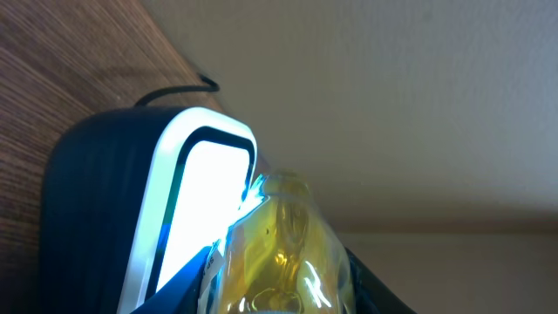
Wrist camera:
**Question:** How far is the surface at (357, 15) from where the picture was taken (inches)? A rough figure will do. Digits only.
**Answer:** 8

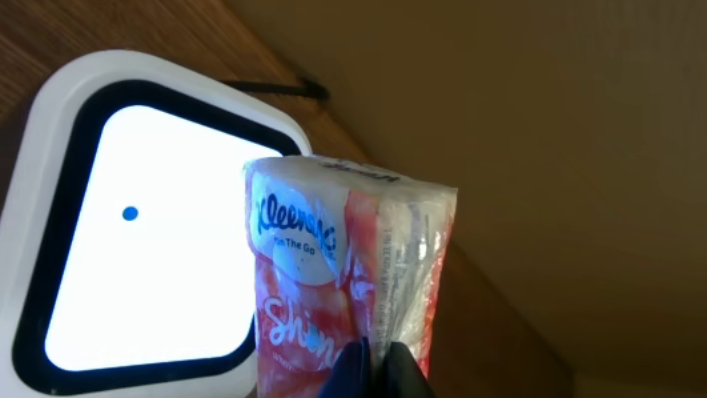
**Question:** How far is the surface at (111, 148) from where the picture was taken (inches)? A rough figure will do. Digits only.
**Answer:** 4

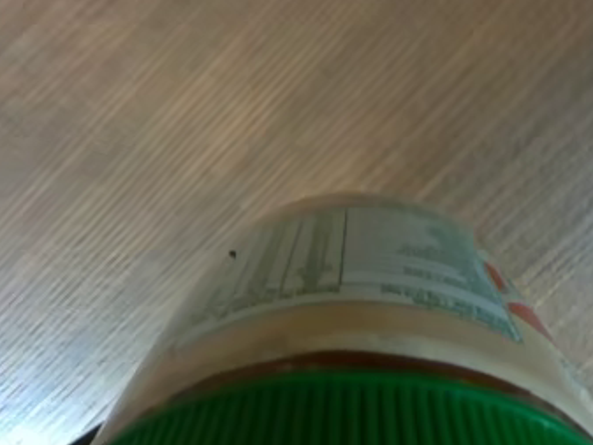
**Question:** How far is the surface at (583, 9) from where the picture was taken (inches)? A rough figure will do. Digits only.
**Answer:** 7

